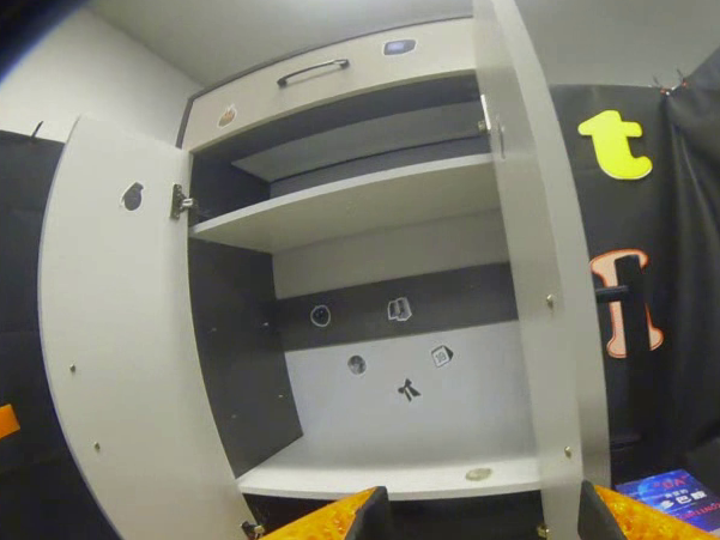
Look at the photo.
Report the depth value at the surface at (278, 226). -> 593 millimeters
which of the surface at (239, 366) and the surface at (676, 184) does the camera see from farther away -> The surface at (676, 184)
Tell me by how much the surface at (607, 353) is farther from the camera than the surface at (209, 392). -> 245 millimeters
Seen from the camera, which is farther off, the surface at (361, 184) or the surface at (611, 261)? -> The surface at (611, 261)
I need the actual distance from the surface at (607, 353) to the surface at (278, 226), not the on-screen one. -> 821 millimeters
